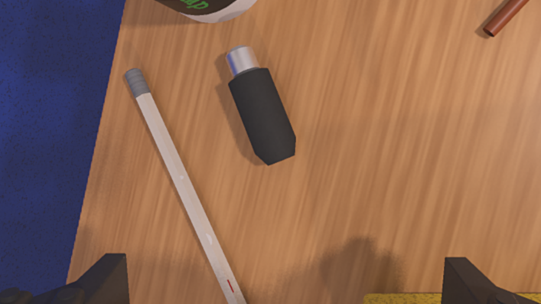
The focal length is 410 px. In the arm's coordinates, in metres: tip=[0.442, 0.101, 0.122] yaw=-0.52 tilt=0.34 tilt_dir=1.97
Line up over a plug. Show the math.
Plug: pixel (260, 106)
Spot straight below the gripper: (317, 237)
Gap right in the picture ≈ -0.020 m
Gap up in the picture ≈ 0.059 m
Picture right, in the arm's axes = (cos(yaw), sin(yaw)) = (cos(-0.52), sin(-0.52)) = (0.868, -0.497)
Picture up, in the arm's axes = (-sin(yaw), cos(yaw)) = (0.497, 0.868)
Move = gap right · picture right + gap up · picture up = -0.020 · (0.868, -0.497) + 0.059 · (0.497, 0.868) = (0.012, 0.061) m
New position = tip + move = (0.442, 0.101) + (0.012, 0.061) = (0.454, 0.162) m
Length of the move = √(0.012² + 0.061²) = 0.062 m
Already lined up (within 0.02 m)? 0.062 ≥ 0.02, so no
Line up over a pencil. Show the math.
Pencil: pixel (184, 187)
Spot straight below the gripper: (317, 237)
Gap right in the picture ≈ -0.063 m
Gap up in the picture ≈ 0.021 m
Picture right, in the arm's axes = (cos(yaw), sin(yaw)) = (cos(-0.52), sin(-0.52)) = (0.868, -0.497)
Picture up, in the arm's axes = (-sin(yaw), cos(yaw)) = (0.497, 0.868)
Move = gap right · picture right + gap up · picture up = -0.063 · (0.868, -0.497) + 0.021 · (0.497, 0.868) = (-0.044, 0.050) m
New position = tip + move = (0.442, 0.101) + (-0.044, 0.050) = (0.398, 0.151) m
Length of the move = √((-0.044)² + 0.050²) = 0.067 m
Already lined up (within 0.02 m)? 0.067 ≥ 0.02, so no
